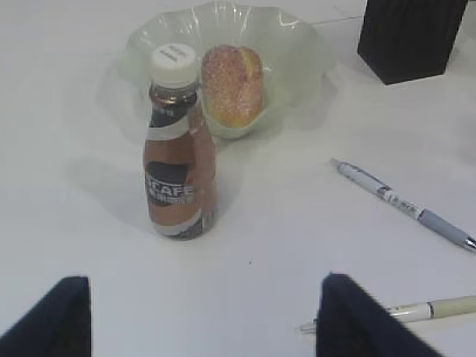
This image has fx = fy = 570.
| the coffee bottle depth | 42 centimetres |
